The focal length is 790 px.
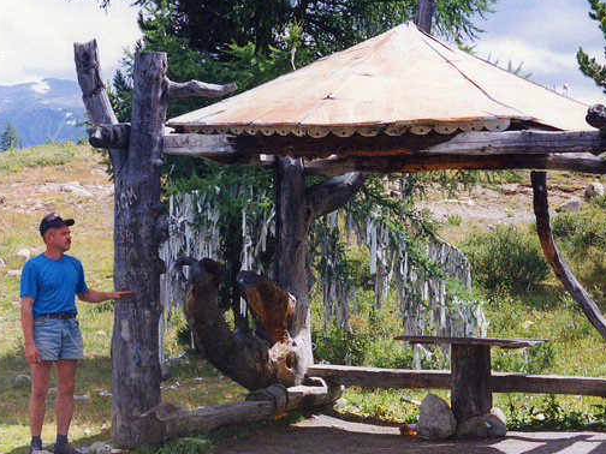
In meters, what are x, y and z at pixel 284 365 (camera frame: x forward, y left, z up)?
(8.35, 0.20, -1.46)

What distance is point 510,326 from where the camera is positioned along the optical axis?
48.0 feet

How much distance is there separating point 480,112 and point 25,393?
8150mm

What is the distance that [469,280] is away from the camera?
11.2 metres

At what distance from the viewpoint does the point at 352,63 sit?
24.9 feet

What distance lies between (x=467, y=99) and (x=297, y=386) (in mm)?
3743

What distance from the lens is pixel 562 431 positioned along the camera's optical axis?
8.37m

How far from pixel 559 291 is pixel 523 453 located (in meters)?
11.3

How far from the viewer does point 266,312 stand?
26.4ft

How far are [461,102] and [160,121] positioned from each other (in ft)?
8.82

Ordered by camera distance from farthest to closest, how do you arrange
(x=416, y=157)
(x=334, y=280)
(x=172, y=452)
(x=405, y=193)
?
(x=405, y=193), (x=334, y=280), (x=416, y=157), (x=172, y=452)

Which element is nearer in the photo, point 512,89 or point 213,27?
point 512,89

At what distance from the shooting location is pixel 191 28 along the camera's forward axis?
45.1ft

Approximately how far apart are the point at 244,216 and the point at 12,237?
15103mm

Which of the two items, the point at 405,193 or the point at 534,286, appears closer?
the point at 405,193

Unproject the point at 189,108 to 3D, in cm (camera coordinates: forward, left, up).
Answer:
(1262, 183, 190)

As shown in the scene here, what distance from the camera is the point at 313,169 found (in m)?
8.97

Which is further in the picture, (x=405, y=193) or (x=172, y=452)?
(x=405, y=193)

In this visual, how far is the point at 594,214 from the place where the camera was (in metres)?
23.4

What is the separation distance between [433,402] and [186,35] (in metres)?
8.32

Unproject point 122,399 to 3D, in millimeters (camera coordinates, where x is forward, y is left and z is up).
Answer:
(6939, 1598, -1523)

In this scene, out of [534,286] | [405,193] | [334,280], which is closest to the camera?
[334,280]

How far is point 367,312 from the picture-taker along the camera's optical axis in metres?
15.8
